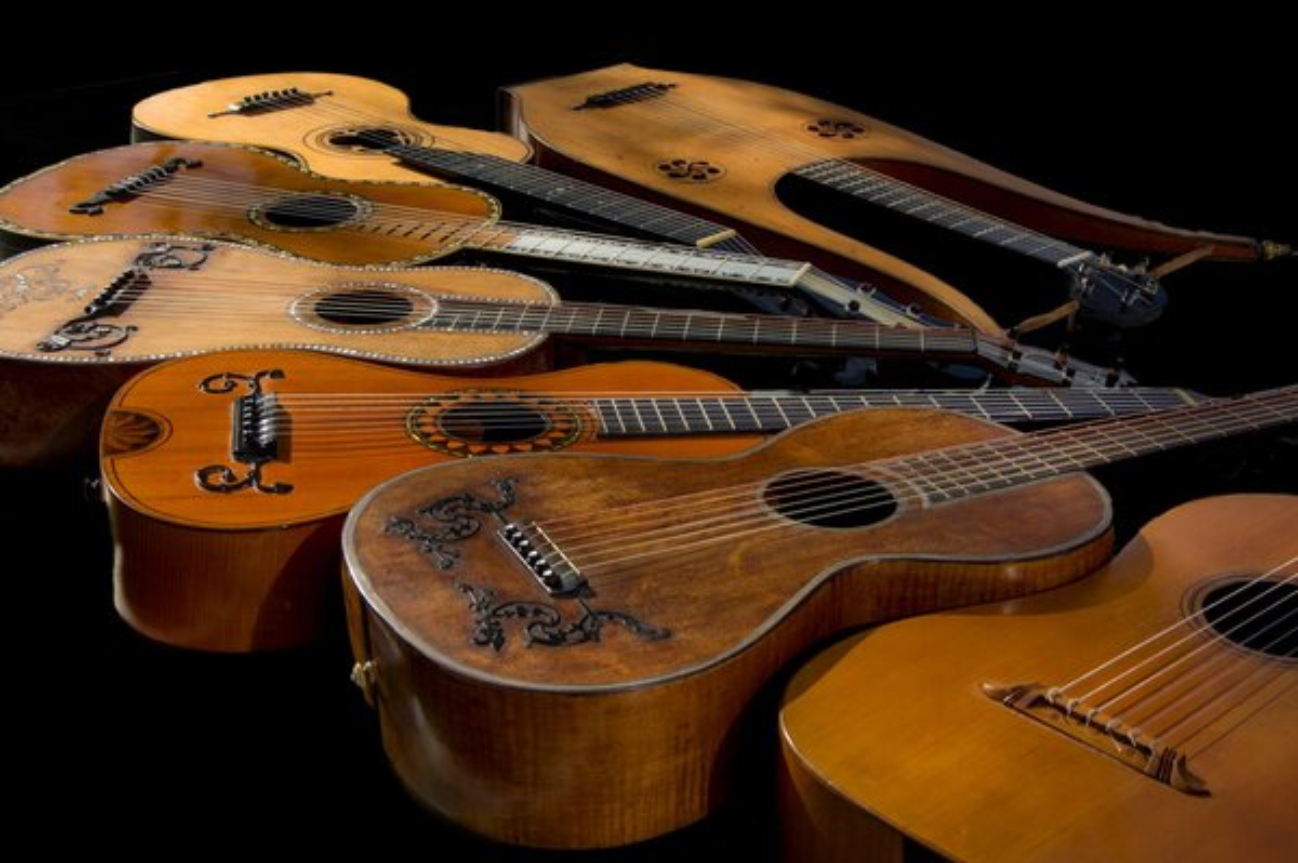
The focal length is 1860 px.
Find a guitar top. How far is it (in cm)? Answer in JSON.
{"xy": [844, 176], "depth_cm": 156.8}
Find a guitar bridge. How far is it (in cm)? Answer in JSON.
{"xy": [1100, 734], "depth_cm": 90.8}
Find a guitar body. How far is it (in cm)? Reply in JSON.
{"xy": [650, 623], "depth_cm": 94.5}
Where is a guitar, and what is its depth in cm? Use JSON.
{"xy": [360, 429], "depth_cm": 112.0}
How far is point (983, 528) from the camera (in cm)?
102.1
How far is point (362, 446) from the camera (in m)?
1.104
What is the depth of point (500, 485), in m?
1.036
